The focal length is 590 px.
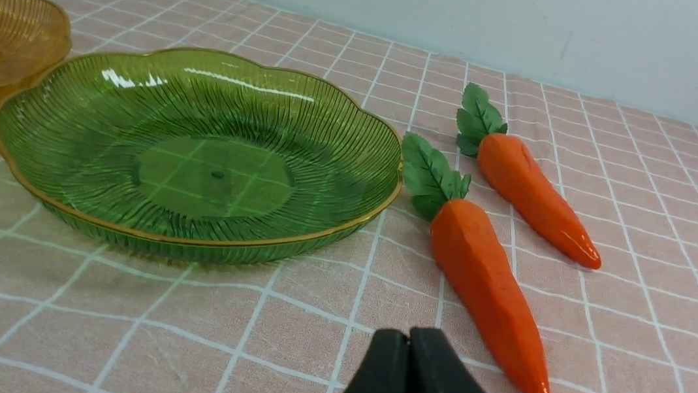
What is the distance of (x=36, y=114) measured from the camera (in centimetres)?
38.4

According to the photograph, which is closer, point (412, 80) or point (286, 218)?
point (286, 218)

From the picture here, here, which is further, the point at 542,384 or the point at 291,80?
the point at 291,80

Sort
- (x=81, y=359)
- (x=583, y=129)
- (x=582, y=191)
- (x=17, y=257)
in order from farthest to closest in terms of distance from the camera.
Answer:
(x=583, y=129) → (x=582, y=191) → (x=17, y=257) → (x=81, y=359)

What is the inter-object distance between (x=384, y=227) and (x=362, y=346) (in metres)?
0.11

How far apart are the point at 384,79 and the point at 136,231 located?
0.38 metres

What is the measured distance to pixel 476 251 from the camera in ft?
1.12

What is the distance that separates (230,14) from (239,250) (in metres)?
0.45

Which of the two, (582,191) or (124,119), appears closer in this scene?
(124,119)

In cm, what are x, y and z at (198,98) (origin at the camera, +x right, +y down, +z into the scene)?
(-11.6, -7.5, 47.1)

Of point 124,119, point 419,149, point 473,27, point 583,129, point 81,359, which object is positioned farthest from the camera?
point 473,27

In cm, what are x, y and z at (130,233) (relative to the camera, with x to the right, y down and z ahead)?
(-10.8, 1.9, 30.4)

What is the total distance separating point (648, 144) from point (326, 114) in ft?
1.22

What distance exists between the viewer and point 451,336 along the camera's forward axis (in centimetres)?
32.7

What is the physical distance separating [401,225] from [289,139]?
119 millimetres

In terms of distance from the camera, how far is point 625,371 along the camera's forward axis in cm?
32.7

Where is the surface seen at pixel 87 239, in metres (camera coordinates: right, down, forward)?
(-0.146, 0.024, 0.345)

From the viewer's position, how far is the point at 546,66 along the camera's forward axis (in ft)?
2.36

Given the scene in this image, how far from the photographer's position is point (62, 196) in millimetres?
356

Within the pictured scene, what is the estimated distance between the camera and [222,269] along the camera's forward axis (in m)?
0.34

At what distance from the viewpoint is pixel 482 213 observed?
0.37m

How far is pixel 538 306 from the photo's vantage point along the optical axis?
1.187 feet

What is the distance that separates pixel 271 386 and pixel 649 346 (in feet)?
0.75
